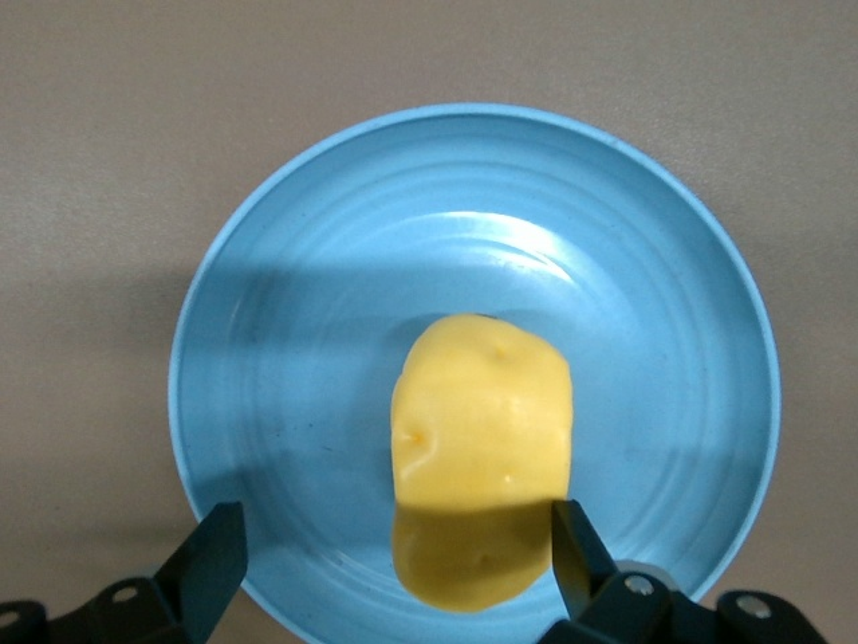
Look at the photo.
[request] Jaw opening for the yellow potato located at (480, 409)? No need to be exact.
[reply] 5 cm
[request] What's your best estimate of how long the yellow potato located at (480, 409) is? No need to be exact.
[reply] 9 cm
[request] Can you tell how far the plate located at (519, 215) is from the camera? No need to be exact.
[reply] 17 cm
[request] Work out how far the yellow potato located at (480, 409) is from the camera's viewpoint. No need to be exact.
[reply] 14 cm
